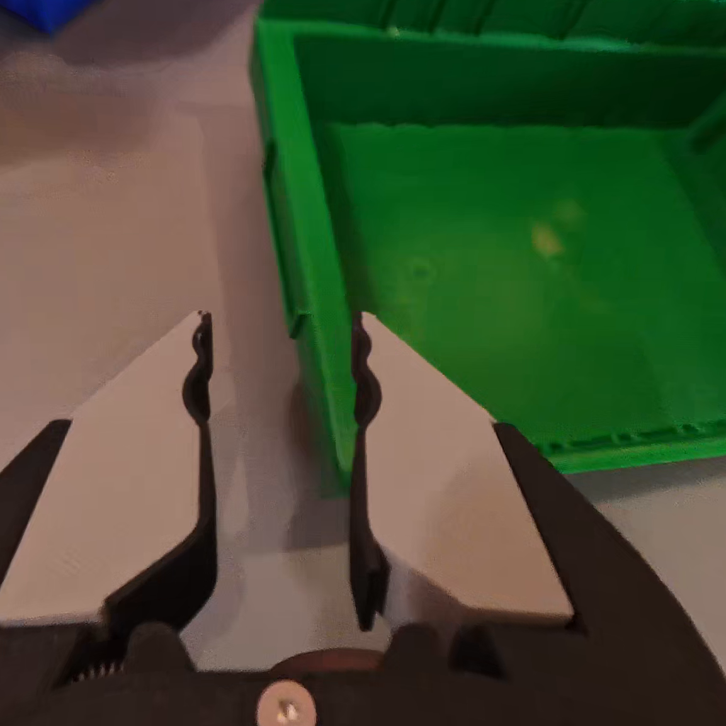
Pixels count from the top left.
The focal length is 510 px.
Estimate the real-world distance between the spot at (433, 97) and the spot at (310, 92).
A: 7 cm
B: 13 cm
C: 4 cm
A: 7 cm
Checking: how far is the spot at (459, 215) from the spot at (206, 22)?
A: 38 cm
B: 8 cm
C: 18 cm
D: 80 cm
C: 18 cm
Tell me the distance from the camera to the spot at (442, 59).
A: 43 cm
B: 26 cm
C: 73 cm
B: 26 cm
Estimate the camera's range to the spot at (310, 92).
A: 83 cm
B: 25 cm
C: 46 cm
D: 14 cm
B: 25 cm
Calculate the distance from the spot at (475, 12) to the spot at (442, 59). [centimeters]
2 cm
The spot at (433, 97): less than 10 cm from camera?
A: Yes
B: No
B: No
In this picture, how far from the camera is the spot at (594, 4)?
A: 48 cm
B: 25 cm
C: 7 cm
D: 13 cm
B: 25 cm
